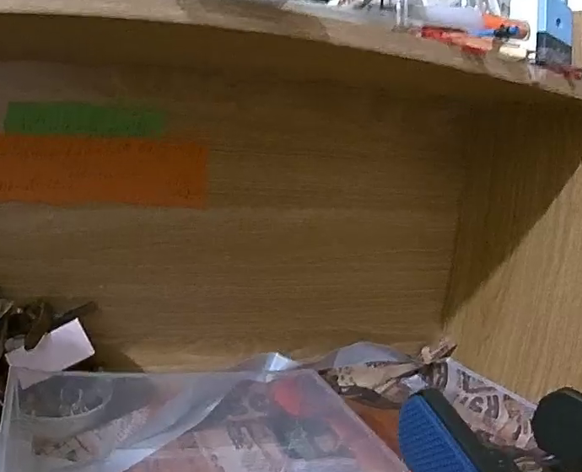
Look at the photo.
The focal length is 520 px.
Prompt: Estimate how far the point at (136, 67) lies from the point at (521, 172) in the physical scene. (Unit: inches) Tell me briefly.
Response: About 16.0 inches apart.

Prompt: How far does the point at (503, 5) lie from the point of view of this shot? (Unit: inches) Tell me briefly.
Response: The camera is 18.0 inches from the point at (503, 5).

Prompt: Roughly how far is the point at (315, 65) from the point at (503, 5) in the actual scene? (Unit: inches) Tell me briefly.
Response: Looks like 9.4 inches.

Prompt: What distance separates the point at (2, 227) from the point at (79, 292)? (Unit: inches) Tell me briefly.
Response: Looks like 3.8 inches.

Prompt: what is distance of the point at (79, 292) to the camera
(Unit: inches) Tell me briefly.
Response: That's 17.9 inches.

